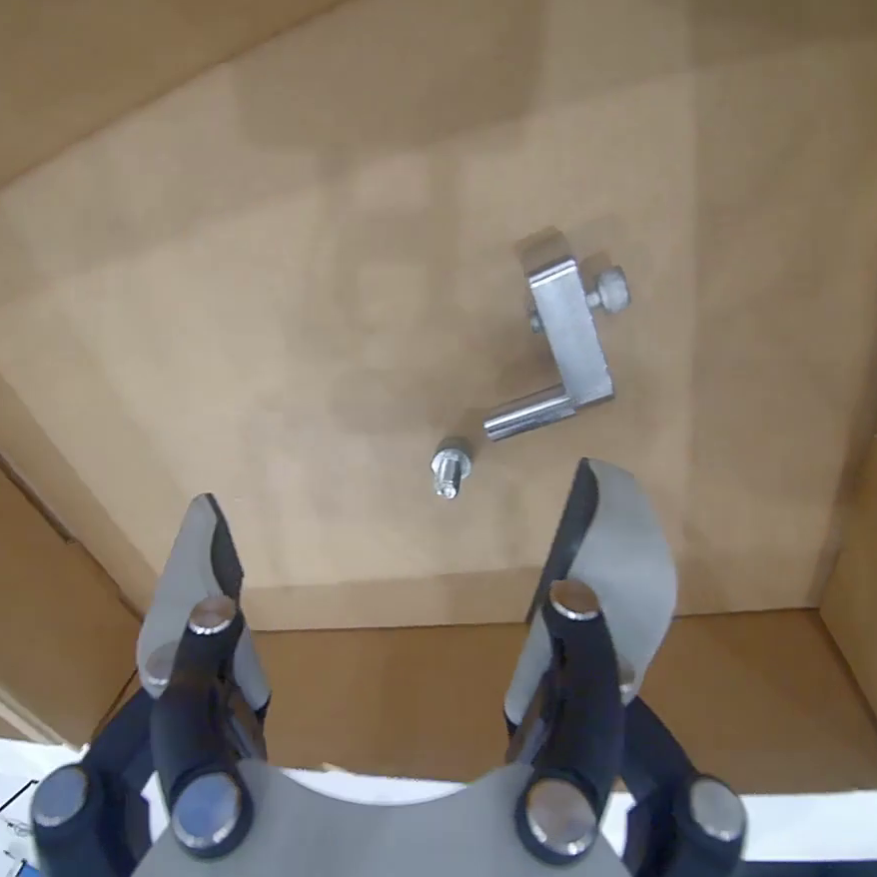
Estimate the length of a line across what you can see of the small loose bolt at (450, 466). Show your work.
Real size ≈ 1.9 cm
Opposite edges: (450, 438), (450, 498)
Size in pixels = 498 − 438 = 60 px
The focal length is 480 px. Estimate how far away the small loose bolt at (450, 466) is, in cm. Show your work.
Depth = focal length × real size / size in pixels = 480 × 1.9 / 60 = 15.2 cm
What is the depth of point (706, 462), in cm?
14.0
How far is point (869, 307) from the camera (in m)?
0.109
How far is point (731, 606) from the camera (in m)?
0.170
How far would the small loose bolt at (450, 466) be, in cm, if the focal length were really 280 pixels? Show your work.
Depth = focal length × real size / size in pixels = 280 × 1.9 / 60 = 8.9 cm
